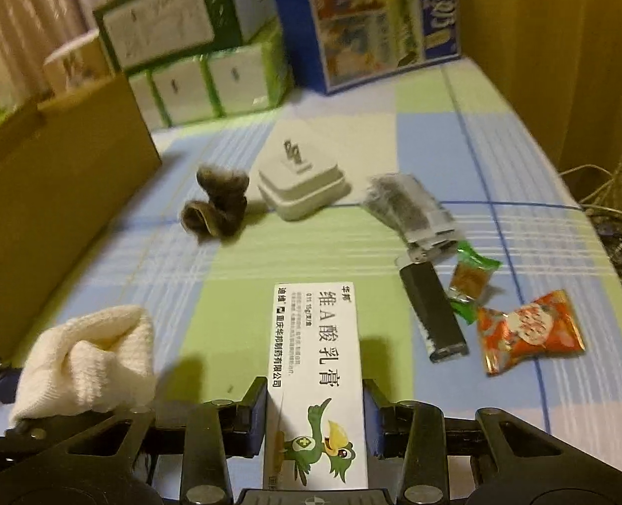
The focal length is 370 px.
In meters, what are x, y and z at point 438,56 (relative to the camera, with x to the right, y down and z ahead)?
(0.204, -0.327, 0.524)

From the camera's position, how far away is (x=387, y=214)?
27.2 centimetres

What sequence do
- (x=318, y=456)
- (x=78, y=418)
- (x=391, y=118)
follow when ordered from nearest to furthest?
(x=318, y=456)
(x=78, y=418)
(x=391, y=118)

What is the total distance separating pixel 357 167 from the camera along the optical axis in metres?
0.343

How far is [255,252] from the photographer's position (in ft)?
0.940

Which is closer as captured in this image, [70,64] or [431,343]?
[431,343]

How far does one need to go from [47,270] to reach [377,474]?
1.085 feet

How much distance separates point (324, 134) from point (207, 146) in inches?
5.71

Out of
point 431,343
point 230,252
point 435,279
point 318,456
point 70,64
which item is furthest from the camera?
point 70,64

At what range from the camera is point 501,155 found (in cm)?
32.8

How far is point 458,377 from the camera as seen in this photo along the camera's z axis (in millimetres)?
185

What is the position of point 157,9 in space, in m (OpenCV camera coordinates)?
(-0.195, -0.321, 0.376)

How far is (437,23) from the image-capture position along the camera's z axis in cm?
48.2

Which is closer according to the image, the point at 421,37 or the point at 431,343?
the point at 431,343

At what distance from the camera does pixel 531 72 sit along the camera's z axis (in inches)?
22.72

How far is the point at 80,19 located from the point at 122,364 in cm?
175.9

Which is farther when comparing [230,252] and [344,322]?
[230,252]

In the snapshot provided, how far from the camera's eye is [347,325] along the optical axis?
0.142 m

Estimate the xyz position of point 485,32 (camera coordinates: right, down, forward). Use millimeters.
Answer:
(312, -415, 540)

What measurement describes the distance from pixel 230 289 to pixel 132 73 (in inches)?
15.52

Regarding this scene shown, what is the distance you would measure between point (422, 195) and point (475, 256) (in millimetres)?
71

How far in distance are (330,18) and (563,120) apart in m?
0.563

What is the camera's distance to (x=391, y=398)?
0.184 meters
